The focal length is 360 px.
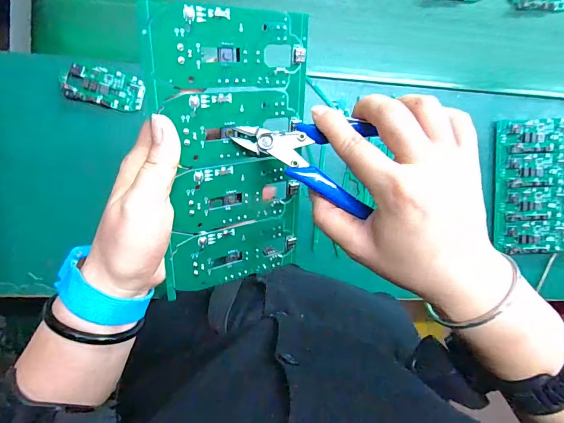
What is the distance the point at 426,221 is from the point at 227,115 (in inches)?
5.38

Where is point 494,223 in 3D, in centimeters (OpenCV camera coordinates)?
(30.9, 1.6, 53.4)

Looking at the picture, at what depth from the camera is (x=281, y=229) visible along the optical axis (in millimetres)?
293

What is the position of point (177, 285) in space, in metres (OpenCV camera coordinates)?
(-0.075, 0.052, 0.262)

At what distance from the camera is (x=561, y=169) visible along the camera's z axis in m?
0.508

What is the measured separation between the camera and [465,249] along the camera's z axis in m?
0.215

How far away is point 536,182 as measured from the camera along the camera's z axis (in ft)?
1.677

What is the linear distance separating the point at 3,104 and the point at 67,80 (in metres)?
0.085

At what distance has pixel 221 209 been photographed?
25.7cm

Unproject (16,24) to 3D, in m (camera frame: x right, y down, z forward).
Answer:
(-0.409, -0.289, 0.544)

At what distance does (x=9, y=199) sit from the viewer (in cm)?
44.8

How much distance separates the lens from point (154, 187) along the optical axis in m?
0.205

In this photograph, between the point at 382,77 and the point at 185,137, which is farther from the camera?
the point at 382,77

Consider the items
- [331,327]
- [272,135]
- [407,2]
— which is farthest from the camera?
[407,2]

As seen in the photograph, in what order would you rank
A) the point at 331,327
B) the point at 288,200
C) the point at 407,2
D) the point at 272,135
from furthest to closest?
the point at 407,2 > the point at 331,327 > the point at 288,200 > the point at 272,135

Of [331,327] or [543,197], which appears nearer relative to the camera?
[331,327]

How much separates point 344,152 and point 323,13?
339 mm

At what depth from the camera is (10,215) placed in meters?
0.449

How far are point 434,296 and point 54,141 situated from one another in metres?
0.473

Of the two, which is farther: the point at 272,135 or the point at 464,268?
the point at 272,135

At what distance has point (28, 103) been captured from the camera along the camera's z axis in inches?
17.37

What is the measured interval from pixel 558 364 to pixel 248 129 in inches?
9.65
